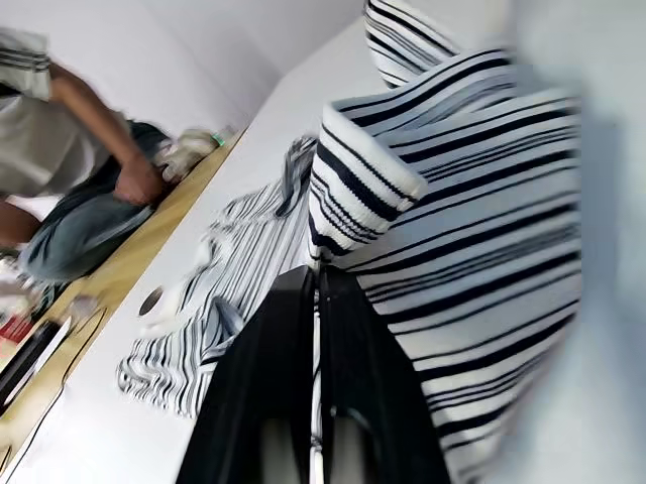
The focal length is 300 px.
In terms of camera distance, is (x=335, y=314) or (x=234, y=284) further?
(x=234, y=284)

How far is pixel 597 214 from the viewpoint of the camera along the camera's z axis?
14.1 centimetres

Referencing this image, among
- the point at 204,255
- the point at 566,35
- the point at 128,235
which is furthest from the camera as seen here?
the point at 128,235

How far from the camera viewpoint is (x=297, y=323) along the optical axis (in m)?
0.068

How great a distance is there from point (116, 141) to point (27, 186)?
293mm

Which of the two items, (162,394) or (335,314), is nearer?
(335,314)

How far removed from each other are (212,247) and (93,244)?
2.129ft

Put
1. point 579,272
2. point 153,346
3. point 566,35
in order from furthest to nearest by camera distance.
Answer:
point 153,346 → point 566,35 → point 579,272

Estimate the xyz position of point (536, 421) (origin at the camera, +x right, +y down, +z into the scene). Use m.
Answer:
(0.076, 0.059, 0.110)

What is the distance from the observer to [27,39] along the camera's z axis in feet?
2.447

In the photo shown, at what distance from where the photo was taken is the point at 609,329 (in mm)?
120

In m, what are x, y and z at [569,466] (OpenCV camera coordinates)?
(0.085, 0.071, 0.104)

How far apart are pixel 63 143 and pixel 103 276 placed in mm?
470

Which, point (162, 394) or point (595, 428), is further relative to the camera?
point (162, 394)

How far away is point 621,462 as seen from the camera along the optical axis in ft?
0.316

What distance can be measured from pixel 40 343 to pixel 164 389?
54.7cm

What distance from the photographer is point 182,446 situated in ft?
0.698

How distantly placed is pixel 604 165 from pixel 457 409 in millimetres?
142

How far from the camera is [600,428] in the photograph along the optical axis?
10.5 cm

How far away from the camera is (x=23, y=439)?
403mm

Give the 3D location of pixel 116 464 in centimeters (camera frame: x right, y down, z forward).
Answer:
(-16.6, 16.6, 24.4)

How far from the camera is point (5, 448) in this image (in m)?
0.423

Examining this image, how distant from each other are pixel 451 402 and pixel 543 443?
0.102 feet
